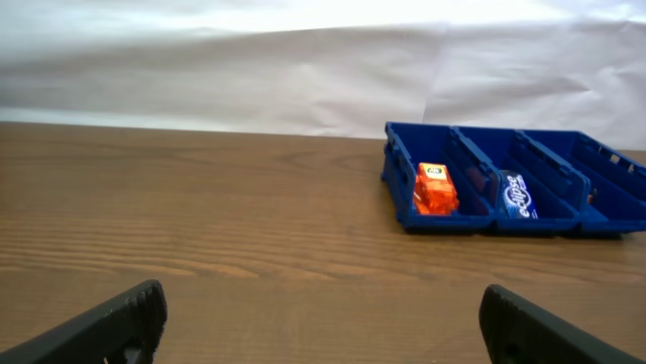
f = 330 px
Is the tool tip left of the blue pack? Yes.
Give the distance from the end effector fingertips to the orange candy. 33.3 cm.
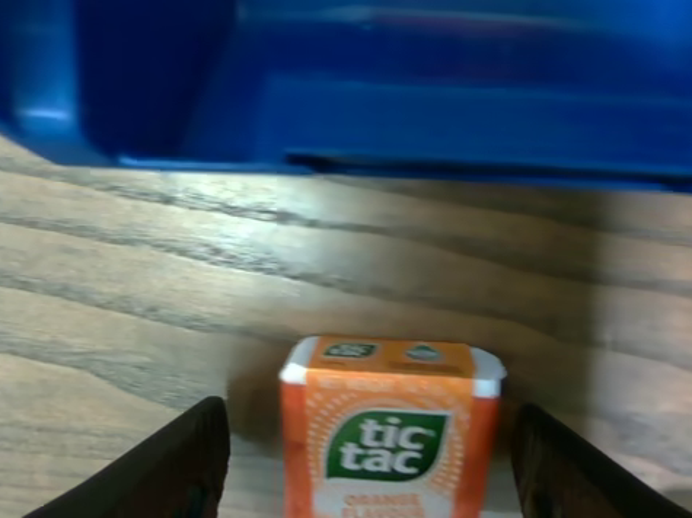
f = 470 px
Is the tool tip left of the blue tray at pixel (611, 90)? Yes.
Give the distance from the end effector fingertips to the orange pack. 1.7 cm.
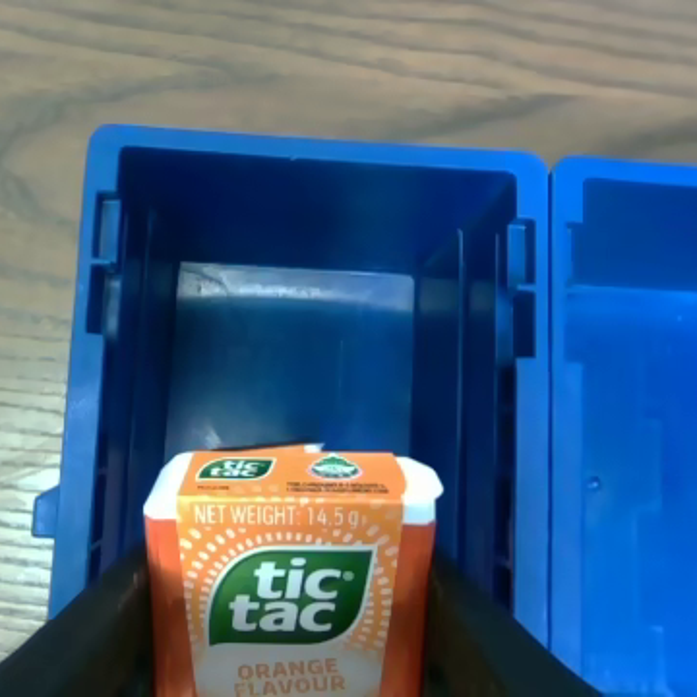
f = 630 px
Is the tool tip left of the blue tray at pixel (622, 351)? Yes.
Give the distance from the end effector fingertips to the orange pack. 2.7 cm.
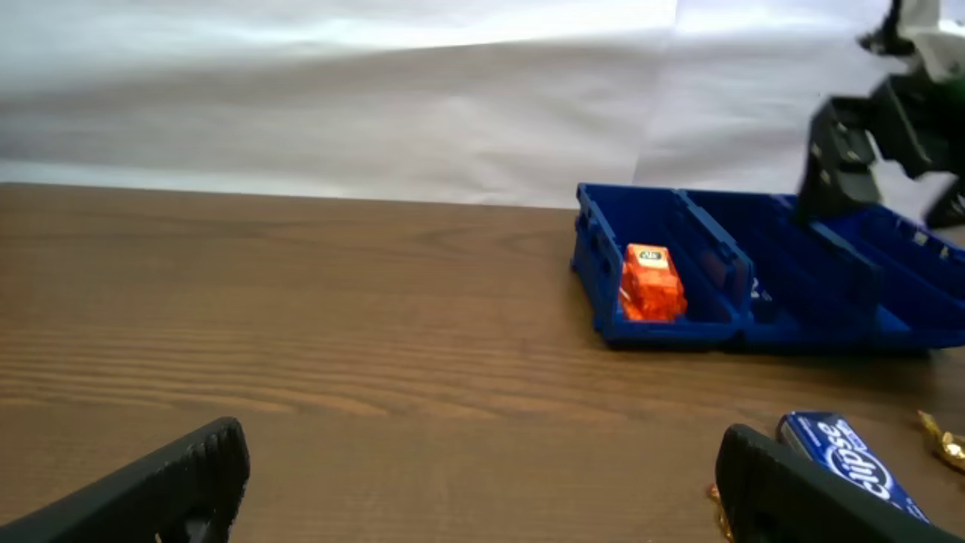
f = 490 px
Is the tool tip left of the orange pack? Yes.
